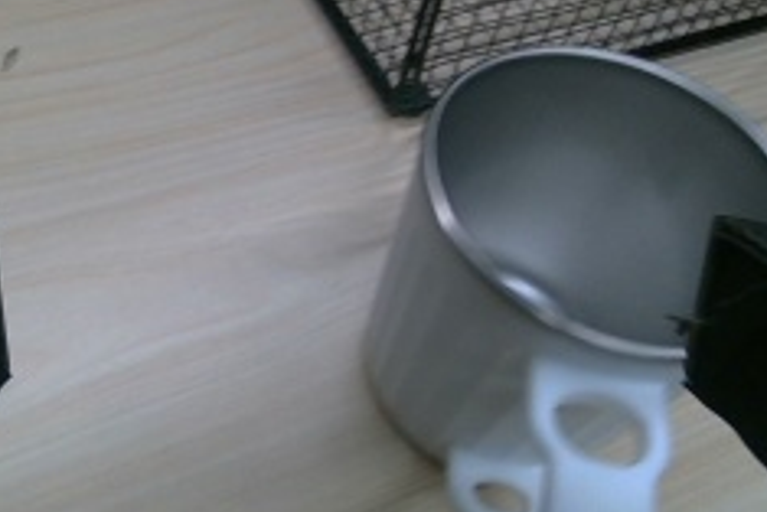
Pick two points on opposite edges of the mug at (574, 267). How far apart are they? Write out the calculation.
Physical size ≈ 12.6 cm
Edges: (454, 502), (675, 72)
Size in the image = √((675 − 454)² + (502 − 72)²) = 483 px
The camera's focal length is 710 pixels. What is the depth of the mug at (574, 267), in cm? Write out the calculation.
Distance = focal length × physical size / size in the image = 710 × 12.6 / 483 = 18.5 cm
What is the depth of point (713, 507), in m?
0.212
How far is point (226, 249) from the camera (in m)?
0.258
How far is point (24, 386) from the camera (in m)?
0.225
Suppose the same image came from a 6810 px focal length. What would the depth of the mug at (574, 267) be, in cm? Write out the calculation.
Distance = focal length × physical size / size in the image = 6810 × 12.6 / 483 = 177.7 cm
